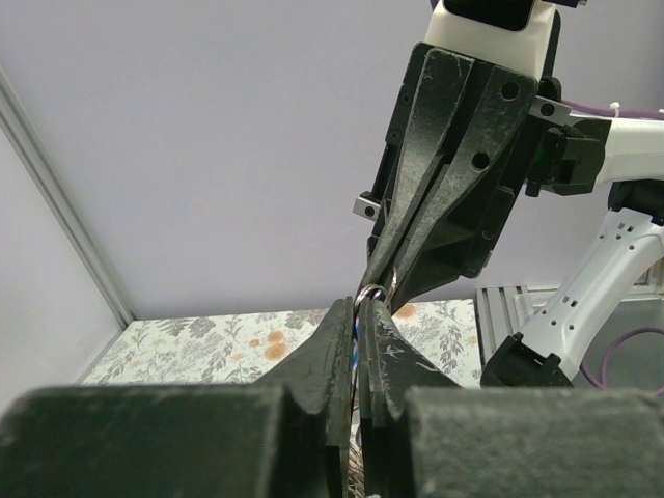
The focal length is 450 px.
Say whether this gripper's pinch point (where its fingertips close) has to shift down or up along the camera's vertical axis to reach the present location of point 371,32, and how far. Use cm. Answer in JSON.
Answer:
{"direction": "up", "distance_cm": 31.9}

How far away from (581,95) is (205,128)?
0.567 meters

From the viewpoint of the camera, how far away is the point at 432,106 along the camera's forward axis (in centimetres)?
19.3

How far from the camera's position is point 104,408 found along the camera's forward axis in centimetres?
3.4

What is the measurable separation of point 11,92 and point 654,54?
3.153 feet

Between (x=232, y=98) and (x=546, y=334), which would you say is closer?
(x=546, y=334)

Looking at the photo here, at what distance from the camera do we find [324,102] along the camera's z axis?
2.220 feet

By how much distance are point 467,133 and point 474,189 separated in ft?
0.088

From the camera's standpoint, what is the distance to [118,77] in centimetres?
71.5

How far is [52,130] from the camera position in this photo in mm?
785

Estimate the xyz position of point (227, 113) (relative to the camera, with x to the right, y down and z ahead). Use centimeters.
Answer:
(-16.1, -21.2, 71.4)

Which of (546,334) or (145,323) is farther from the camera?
(145,323)

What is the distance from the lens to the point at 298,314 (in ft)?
2.815

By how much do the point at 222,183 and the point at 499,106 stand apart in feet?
2.139

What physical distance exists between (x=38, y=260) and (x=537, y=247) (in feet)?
2.839

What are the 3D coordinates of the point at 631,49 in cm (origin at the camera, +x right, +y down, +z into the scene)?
(39.5, -26.4, 55.4)

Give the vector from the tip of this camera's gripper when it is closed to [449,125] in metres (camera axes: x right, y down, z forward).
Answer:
(0.041, -0.074, 0.042)

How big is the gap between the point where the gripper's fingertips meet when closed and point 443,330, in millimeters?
618

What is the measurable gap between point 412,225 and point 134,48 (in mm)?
666

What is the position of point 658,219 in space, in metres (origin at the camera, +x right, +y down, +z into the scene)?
(0.345, -0.031, 0.440)

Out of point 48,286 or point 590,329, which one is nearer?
point 590,329

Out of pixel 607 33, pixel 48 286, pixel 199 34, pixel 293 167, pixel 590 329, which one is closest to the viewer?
pixel 590 329

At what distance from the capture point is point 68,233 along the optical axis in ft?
2.868

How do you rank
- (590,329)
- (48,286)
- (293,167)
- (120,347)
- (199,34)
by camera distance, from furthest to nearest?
(120,347)
(48,286)
(293,167)
(199,34)
(590,329)

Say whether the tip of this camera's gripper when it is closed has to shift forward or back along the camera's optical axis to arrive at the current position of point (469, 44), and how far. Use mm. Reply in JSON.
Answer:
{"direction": "forward", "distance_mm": 50}

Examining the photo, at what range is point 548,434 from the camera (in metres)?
0.030

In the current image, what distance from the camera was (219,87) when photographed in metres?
0.695
